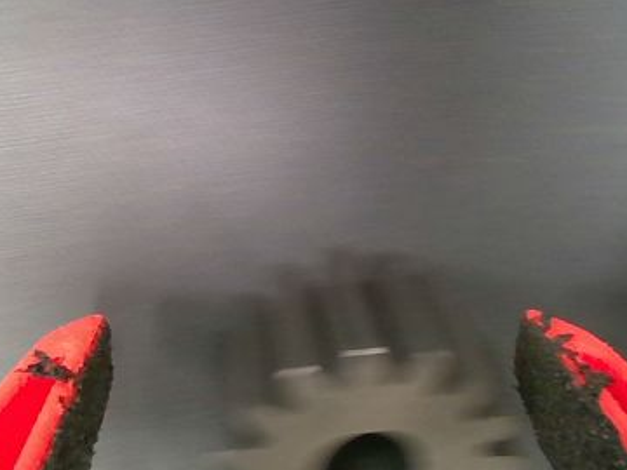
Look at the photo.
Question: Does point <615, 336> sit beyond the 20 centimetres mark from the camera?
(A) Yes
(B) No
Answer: B

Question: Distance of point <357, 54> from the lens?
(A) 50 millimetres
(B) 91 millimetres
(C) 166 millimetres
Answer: B

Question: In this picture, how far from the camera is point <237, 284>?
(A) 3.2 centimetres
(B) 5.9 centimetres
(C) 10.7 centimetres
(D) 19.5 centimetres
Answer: C

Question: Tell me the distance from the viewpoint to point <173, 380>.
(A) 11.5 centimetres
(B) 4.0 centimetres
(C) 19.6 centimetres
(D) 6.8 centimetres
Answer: A

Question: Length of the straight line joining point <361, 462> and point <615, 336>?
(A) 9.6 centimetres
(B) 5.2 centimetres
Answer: B

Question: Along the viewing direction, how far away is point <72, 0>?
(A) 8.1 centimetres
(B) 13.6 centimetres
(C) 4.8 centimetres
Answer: A

